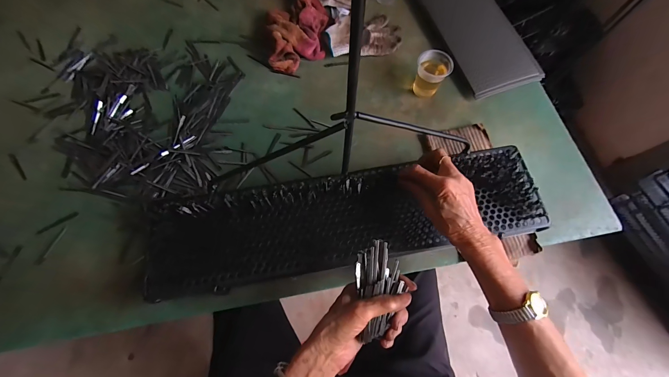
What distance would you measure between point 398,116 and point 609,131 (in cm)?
119.0

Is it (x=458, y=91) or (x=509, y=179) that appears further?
(x=458, y=91)

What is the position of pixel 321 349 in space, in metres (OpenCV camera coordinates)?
(-0.015, 0.183, 0.321)

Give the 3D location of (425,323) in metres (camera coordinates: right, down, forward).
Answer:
(0.163, 0.243, 0.509)

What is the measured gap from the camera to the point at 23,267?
0.45 metres

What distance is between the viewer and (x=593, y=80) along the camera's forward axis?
3.867 feet

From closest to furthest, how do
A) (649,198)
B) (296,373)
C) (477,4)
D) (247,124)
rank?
1. (296,373)
2. (247,124)
3. (477,4)
4. (649,198)

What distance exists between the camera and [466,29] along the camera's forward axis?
67.0 centimetres

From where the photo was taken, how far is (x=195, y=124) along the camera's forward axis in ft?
1.82

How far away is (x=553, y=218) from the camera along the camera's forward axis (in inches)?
21.24

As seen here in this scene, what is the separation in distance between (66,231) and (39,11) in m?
0.51

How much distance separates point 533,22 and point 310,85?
93.2 cm

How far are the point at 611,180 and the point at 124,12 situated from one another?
1.80 metres

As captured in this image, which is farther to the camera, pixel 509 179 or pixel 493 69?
pixel 493 69

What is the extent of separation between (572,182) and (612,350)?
92.2 cm

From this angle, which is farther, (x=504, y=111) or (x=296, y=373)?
(x=504, y=111)

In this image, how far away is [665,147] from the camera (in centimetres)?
100.9

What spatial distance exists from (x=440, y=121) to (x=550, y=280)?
934 millimetres

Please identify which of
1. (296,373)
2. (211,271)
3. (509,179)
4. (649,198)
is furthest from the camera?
(649,198)

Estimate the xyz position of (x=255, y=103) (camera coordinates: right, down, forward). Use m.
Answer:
(-0.161, -0.174, 0.578)

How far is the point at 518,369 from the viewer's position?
34.1cm

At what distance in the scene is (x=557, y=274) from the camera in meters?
1.11

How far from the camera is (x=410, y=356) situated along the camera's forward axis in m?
0.48
